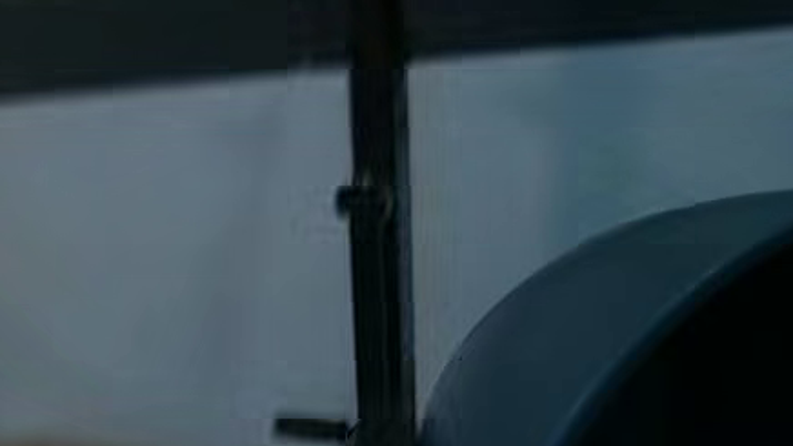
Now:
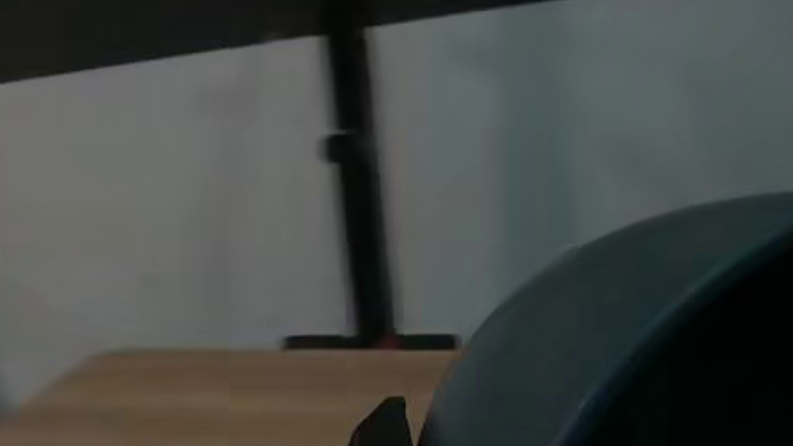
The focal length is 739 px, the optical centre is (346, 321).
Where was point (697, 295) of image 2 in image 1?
on the gripper
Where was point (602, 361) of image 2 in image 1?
on the gripper
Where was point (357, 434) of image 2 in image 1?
on the gripper
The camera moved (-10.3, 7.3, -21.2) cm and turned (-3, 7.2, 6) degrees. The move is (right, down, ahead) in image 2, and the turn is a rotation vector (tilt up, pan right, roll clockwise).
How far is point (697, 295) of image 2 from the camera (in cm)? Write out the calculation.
Same point in image 1: it moves with the camera, so can't triangulate
Depth: about 6.5 cm
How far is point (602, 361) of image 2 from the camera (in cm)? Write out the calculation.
Same point in image 1: it moves with the camera, so can't triangulate
Depth: about 6.7 cm
